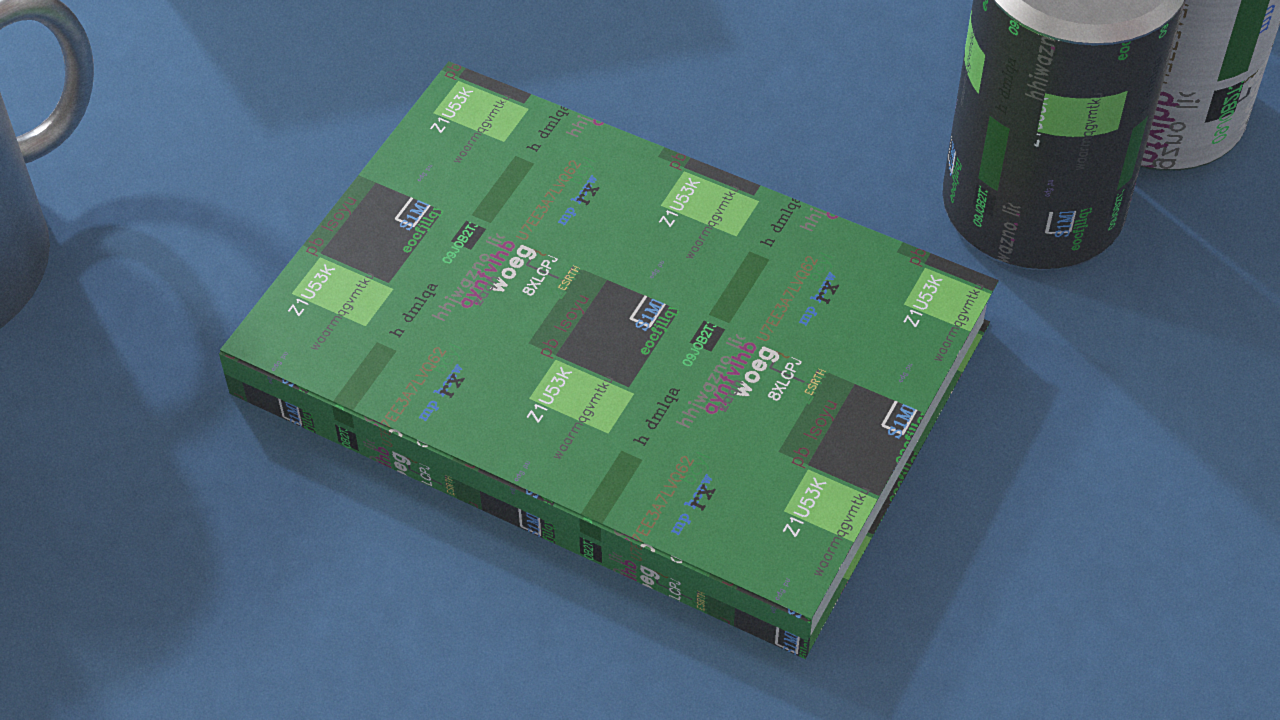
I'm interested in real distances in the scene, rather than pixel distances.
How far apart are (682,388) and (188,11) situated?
0.273 meters

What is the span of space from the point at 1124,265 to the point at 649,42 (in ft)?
0.656

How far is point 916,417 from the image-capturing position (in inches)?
28.33

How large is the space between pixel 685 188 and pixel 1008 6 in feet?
0.452

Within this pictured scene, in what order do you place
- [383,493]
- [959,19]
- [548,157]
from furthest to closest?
[959,19]
[548,157]
[383,493]

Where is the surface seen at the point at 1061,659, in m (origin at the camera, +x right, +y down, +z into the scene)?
(0.132, 0.094, 0.695)

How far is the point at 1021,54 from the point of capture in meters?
0.702

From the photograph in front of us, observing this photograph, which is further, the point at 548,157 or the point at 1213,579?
the point at 548,157

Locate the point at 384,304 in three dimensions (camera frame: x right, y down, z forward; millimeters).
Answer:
(-86, -19, 747)

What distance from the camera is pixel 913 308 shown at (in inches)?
29.34

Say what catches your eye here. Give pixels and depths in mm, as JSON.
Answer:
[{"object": "book", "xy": [617, 351], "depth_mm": 736}]

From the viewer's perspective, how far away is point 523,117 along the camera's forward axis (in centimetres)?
79.6

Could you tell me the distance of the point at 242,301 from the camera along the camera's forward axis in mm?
779

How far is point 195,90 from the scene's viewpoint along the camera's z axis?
0.837 meters

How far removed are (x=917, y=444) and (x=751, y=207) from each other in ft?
0.334

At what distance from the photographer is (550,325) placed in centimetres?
74.2

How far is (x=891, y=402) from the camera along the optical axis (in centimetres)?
72.3

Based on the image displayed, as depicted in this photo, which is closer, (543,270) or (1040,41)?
(1040,41)
